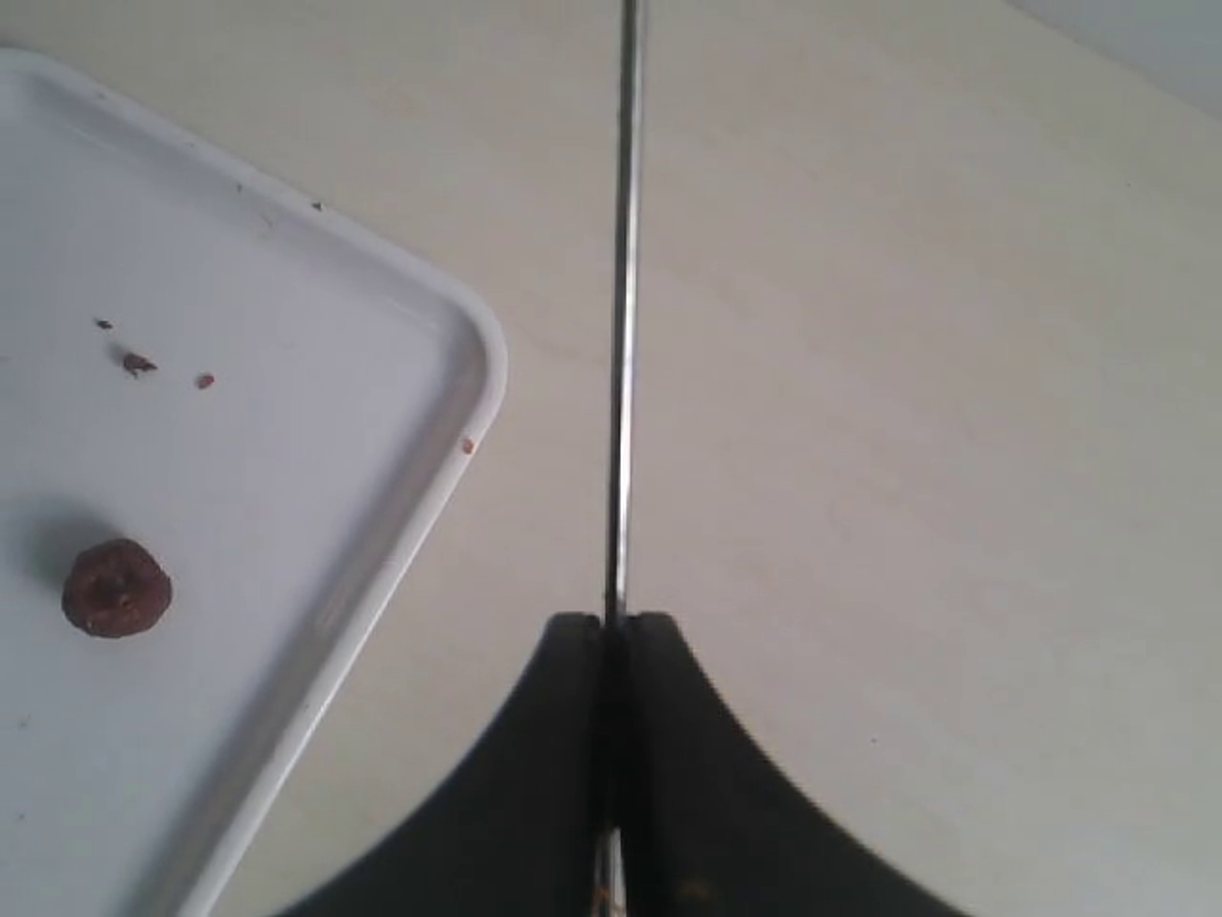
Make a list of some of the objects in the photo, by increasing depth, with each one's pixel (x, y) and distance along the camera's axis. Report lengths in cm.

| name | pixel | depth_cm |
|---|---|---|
| dark red dried fruit | [113, 589] | 23.1 |
| small brown crumb | [134, 363] | 26.1 |
| white plastic tray | [205, 362] | 26.5 |

